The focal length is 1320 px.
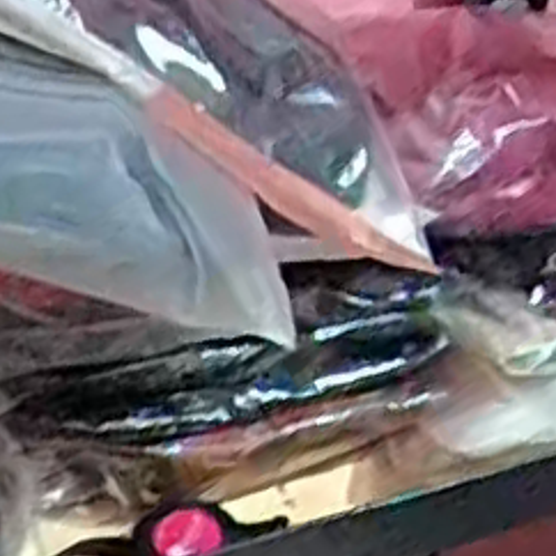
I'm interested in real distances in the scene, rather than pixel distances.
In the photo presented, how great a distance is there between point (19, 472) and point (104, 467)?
0.047 meters

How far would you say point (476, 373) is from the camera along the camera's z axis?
731mm

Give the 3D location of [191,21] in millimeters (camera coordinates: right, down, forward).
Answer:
(-40, -118, 606)

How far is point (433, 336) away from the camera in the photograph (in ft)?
2.429

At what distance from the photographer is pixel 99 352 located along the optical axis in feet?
2.006

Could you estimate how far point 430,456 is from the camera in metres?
0.708

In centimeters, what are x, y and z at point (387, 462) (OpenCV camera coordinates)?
(6.0, 10.1, 72.7)

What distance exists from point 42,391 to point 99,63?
18.1 cm

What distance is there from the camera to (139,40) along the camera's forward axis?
0.568m

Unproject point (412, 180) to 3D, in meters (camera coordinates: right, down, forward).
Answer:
(0.069, -0.050, 0.679)

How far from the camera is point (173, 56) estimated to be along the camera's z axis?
0.577 meters

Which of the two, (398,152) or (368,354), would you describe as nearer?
(398,152)

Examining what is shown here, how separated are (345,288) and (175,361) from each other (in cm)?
10.4

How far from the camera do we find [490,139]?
704 millimetres

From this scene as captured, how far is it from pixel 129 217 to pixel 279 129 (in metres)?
0.107

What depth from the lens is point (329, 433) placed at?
70.1cm

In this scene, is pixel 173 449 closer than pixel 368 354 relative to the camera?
Yes

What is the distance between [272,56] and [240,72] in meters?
0.034

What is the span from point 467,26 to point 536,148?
0.343 feet

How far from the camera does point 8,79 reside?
534 millimetres
